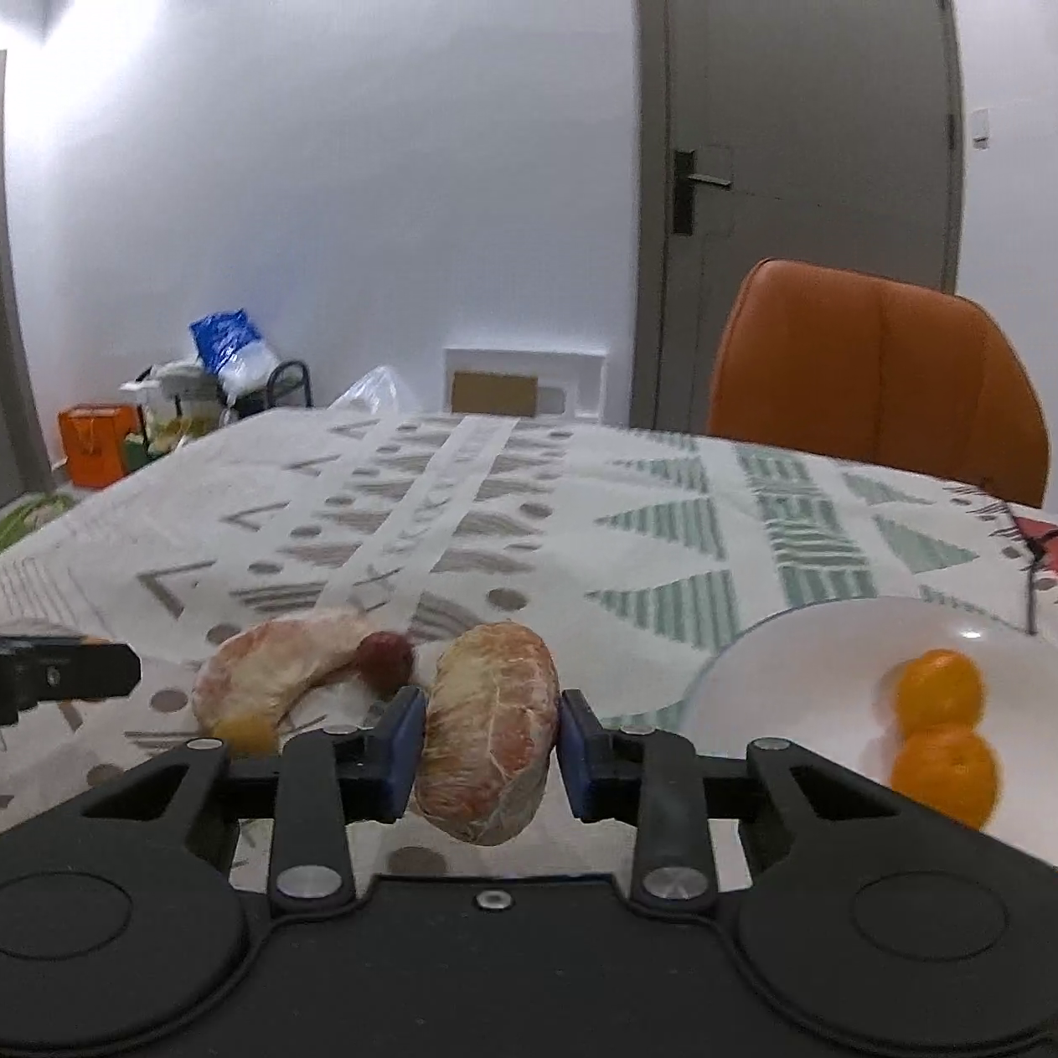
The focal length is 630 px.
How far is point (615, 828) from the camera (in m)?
0.183
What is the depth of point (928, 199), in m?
1.148
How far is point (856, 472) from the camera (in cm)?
43.3
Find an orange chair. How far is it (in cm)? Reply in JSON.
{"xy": [879, 369], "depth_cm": 64.9}
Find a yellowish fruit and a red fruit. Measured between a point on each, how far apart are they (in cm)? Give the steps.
Yellowish fruit: pixel (247, 735), depth ≈ 19.5 cm
Red fruit: pixel (387, 658), depth ≈ 23.7 cm
Gap in the image plane ≈ 4.8 cm
Depth gap = 23.7 − 19.5 = 4.2 cm
Straight-line distance = √(gap in the image plane² + depth gap²) = √(4.8² + 4.2²) = 6.4 cm
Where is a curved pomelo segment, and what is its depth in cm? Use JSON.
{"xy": [276, 671], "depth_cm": 23.4}
